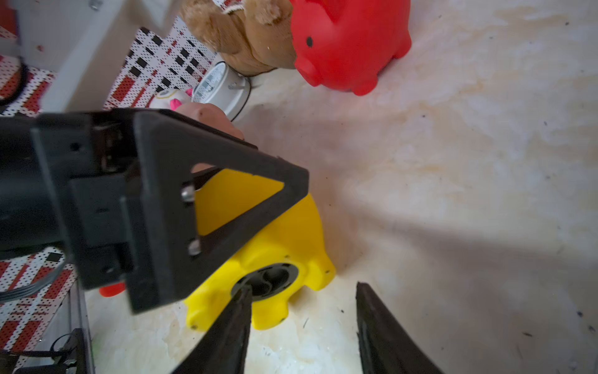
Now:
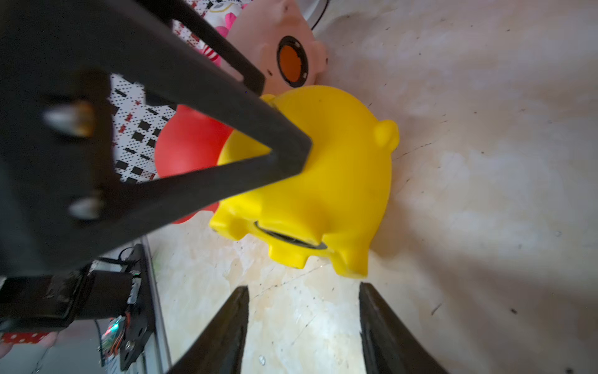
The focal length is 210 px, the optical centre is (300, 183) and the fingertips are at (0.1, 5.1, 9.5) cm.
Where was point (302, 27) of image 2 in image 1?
[220, 121]
